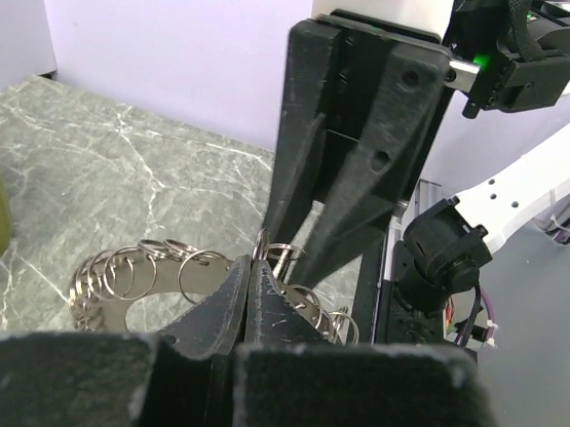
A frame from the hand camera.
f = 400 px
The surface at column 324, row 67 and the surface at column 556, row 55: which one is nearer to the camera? the surface at column 324, row 67
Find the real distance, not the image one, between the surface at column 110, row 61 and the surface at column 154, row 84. 9.7cm
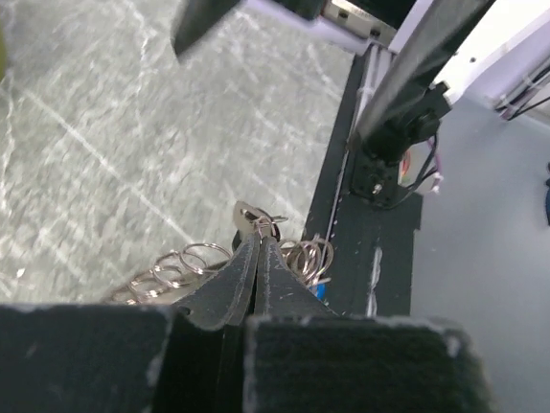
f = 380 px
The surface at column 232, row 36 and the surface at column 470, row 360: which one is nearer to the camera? the surface at column 470, row 360
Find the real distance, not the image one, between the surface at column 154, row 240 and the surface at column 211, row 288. 34.6cm
